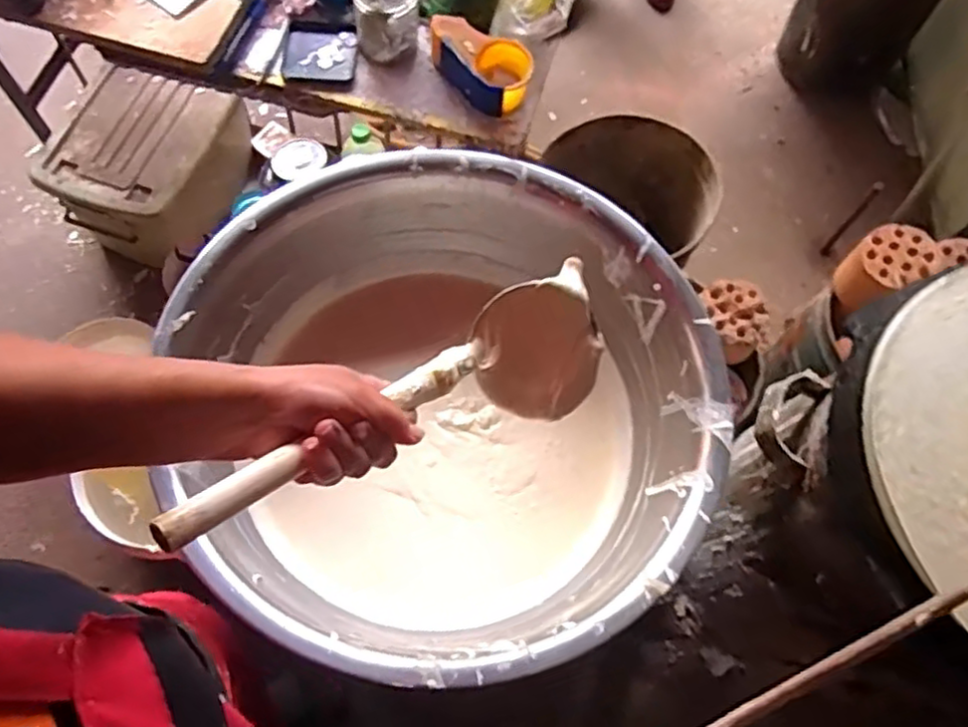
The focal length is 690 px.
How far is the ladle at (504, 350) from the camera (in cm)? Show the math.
Edges: (158, 546), (582, 267)
Real span ~ 33.4 cm
Span in pixels = sqrt((582 - 158)**2 + (546 - 267)**2) = 508 px
Depth = focal length * real span / span in pixels = 690 * 33.4 / 508 = 45.4 cm
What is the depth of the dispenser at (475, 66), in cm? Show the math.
Edges: (429, 28), (533, 71)
Real span ~ 15.1 cm
Span in pixels = sqrt((533 - 429)**2 + (71 - 28)**2) = 113 px
Depth = focal length * real span / span in pixels = 690 * 15.1 / 113 = 92.2 cm
